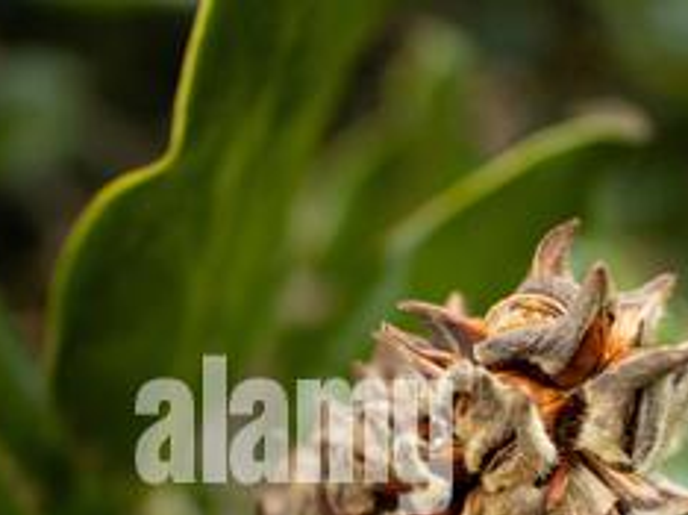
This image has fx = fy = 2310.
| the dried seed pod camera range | 32.0cm. |
